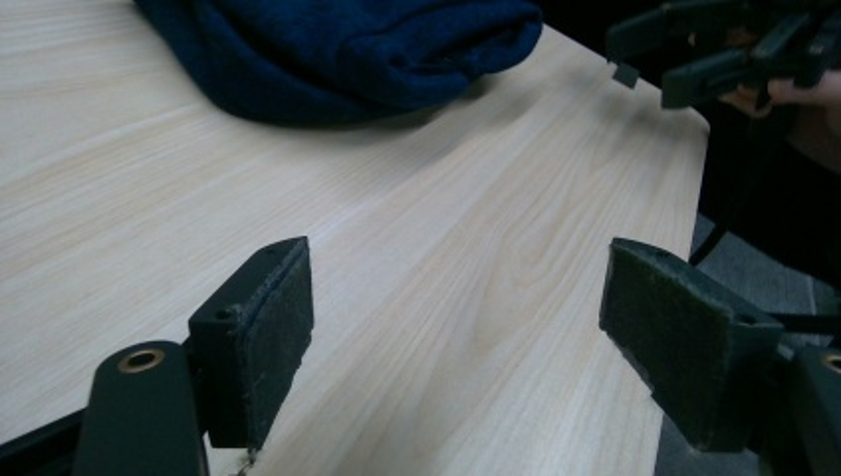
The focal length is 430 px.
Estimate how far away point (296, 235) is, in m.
0.159
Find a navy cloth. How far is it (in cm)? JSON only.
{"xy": [302, 62], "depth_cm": 18.3}
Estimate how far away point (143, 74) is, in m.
0.192
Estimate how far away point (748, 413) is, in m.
0.068
